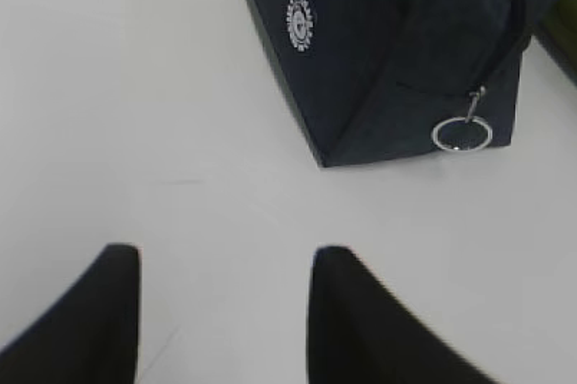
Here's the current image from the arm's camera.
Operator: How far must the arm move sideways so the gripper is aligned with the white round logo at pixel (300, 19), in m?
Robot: 0.043 right
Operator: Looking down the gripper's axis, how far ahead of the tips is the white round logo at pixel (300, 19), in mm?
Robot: 269
